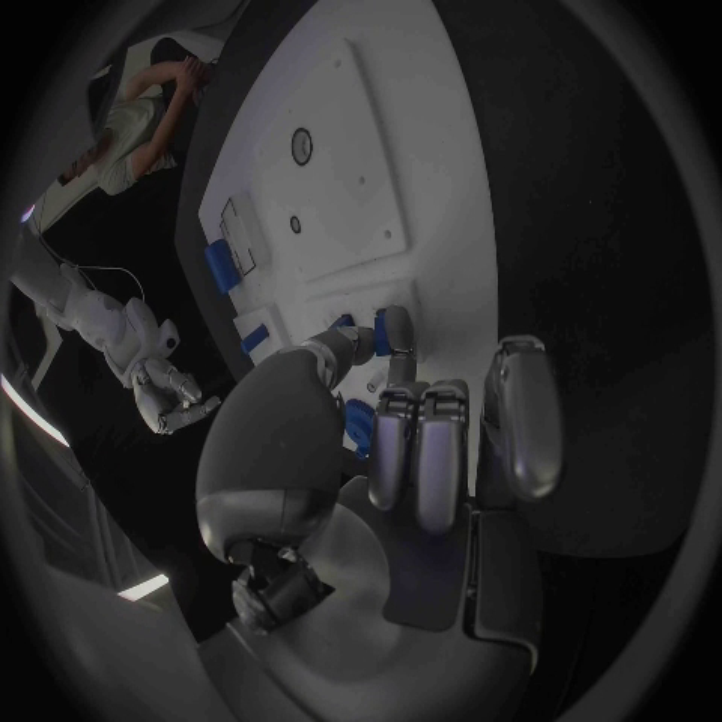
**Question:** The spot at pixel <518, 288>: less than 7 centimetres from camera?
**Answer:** no

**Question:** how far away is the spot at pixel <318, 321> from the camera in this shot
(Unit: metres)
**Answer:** about 0.189 metres

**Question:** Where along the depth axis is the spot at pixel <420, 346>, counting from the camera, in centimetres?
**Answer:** about 14.0 centimetres

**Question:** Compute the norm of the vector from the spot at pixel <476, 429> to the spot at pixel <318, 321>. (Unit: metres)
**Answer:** about 0.162 metres

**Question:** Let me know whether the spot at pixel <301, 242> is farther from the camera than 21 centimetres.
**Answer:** no

